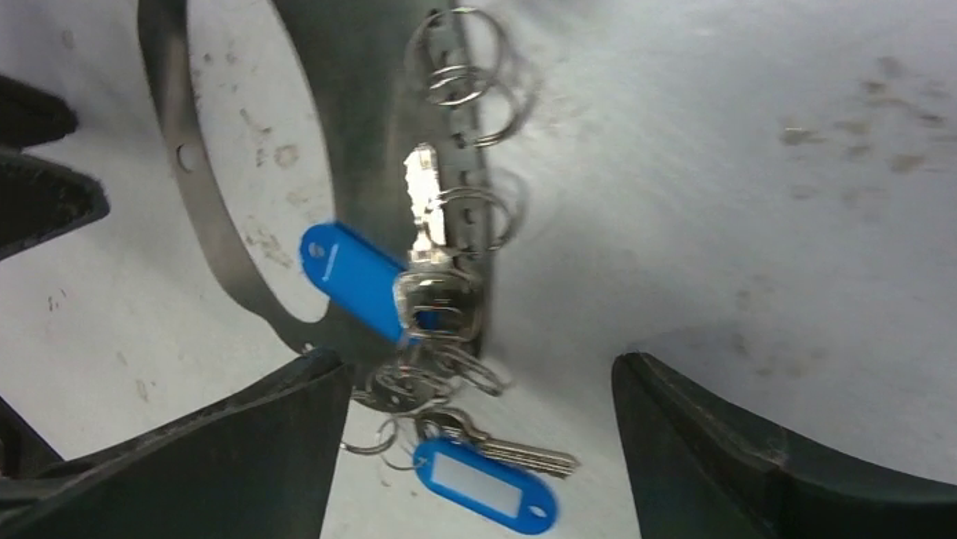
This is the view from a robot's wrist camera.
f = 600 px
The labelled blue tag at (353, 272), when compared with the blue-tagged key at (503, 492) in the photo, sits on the left.
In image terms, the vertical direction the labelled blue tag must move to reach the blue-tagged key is down.
